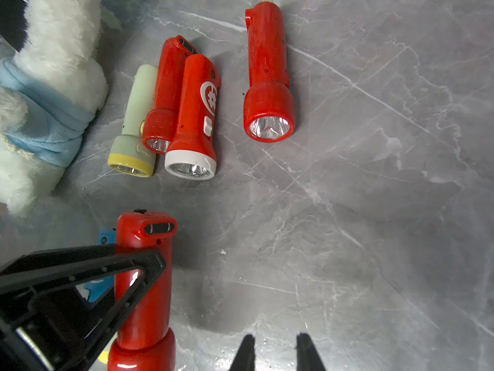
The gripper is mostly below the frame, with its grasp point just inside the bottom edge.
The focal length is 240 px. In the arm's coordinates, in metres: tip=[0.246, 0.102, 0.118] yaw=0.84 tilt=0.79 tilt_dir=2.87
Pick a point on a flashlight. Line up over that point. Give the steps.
Flashlight: at (145, 316)
Spot straight below the gripper: (326, 308)
Offset right in the image ≈ -0.108 m
Offset up in the image ≈ -0.002 m
Image right, in the arm's axes = (cos(yaw), sin(yaw)) = (cos(0.84), sin(0.84)) = (0.667, 0.745)
Image up, in the arm's axes = (-sin(yaw), cos(yaw)) = (-0.745, 0.667)
Move = offset right × image right + offset up × image up = -0.108 × (0.667, 0.745) + (-0.002) × (-0.745, 0.667) = (-0.071, -0.082) m
New position = tip + move = (0.246, 0.102) + (-0.071, -0.082) = (0.175, 0.020) m
Length of the move = √((-0.071)² + (-0.082)²) = 0.108 m
Lined up already (within 0.02 m)? 0.108 ≥ 0.02, so no
